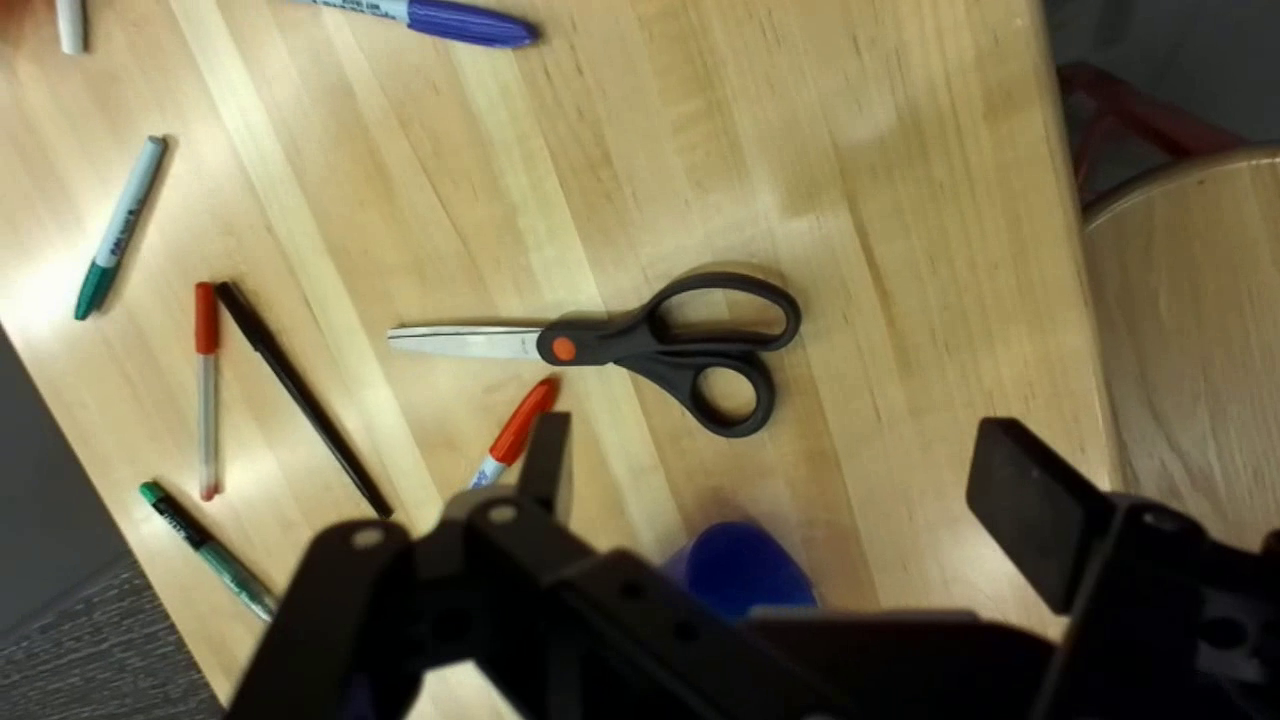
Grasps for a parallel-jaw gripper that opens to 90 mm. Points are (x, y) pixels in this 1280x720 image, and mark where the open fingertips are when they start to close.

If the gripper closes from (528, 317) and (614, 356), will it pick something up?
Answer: No

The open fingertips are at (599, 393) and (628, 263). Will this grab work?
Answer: Yes

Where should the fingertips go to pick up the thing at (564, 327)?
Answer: [[568, 380], [574, 290]]

